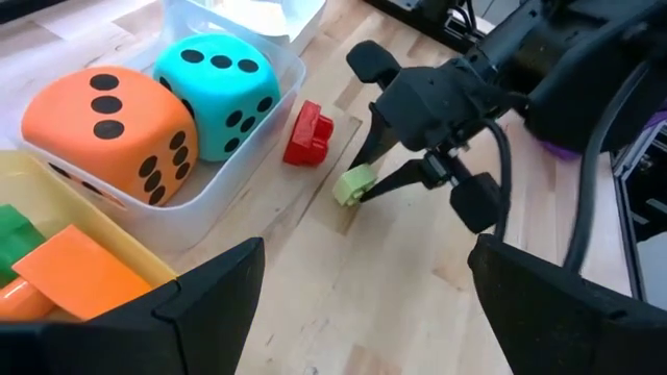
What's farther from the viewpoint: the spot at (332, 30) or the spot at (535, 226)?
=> The spot at (332, 30)
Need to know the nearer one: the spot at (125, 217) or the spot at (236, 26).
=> The spot at (125, 217)
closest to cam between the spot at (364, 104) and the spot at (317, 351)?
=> The spot at (317, 351)
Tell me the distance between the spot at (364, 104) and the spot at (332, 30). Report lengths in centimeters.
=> About 15.5 cm
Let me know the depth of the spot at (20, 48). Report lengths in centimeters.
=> About 32.8 cm
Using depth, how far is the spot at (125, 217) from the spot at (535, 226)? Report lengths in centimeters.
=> About 41.4 cm
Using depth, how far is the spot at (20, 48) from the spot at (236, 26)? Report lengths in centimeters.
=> About 21.6 cm
